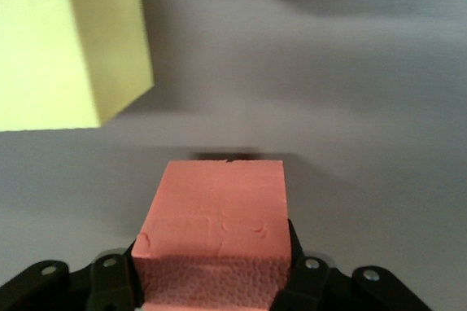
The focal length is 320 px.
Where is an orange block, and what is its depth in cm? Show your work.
Location: (211, 252)
Opposite edges: (137, 238), (289, 238)
Span in the image = 289 - 137 = 152 px
Real span ≈ 5.8 cm
Depth = focal length * real span / span in the image = 320 * 5.8 / 152 = 12.2 cm
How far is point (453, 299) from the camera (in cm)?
21.6
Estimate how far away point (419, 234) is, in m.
0.198
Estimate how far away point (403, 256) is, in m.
0.205
